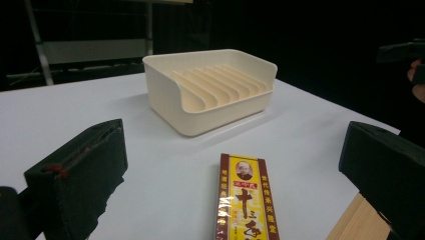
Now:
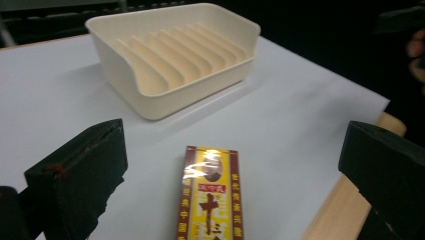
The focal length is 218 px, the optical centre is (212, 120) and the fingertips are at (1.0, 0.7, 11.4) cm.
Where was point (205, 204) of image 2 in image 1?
[240, 195]
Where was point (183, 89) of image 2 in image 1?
[217, 110]
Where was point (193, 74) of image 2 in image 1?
[225, 99]
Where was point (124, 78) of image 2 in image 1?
[170, 99]
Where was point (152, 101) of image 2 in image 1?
[192, 117]
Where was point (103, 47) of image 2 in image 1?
[155, 75]
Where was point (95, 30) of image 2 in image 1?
[149, 64]
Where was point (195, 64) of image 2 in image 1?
[226, 92]
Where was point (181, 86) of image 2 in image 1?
[216, 107]
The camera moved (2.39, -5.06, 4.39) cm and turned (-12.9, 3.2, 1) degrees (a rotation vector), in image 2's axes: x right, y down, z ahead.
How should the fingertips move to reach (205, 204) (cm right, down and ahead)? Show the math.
Match in image 1: (240, 195)
Lens distortion: small
Without the rotation = (240, 195) rotated by (12.9, -3.2, -1) degrees = (227, 143)
Parallax in y = 143 - 204 = -61 px
Pixels from centre = 143 - 120 = 23 px
Depth = (focal length * move down - pixels from centre * move ahead) / parallax = (218 * (-5.06) - 23 * 4.39) / (-61) = (-1103.08 - 100.97) / (-61) = -1204.05 / (-61) = 19.7 cm
Right of the camera = (x - centre x) * depth / focal length = (205 - 212) * 19.7 / 218 = -0.6 cm
Down from the camera = (y - centre y) * depth / focal length = (204 - 120) * 19.7 / 218 = 7.6 cm
From the fingertips = (right, down, depth) - fingertips = (-0.6, 7.6, 19.7) - (1.0, 0.7, 11.4) = (-1.6, 6.9, 8.3) cm
Would closing now pinch that exact spot? no
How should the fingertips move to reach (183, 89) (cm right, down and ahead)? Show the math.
Match in image 1: (217, 110)
Lens distortion: small
Without the rotation = (217, 110) rotated by (12.9, -3.2, -1) degrees = (204, 59)
Parallax in y = 59 - 89 = -30 px
Pixels from centre = 59 - 120 = -61 px
Depth = (focal length * move down - pixels from centre * move ahead) / parallax = (218 * (-5.06) - (-61) * 4.39) / (-30) = (-1103.08 - (-267.79)) / (-30) = -835.29 / (-30) = 27.8 cm
Right of the camera = (x - centre x) * depth / focal length = (183 - 212) * 27.8 / 218 = -3.7 cm
Down from the camera = (y - centre y) * depth / focal length = (89 - 120) * 27.8 / 218 = -4.0 cm
From the fingertips = (right, down, depth) - fingertips = (-3.7, -4.0, 27.8) - (1.0, 0.7, 11.4) = (-4.7, -4.7, 16.4) cm
Would closing now pinch that exact spot? no
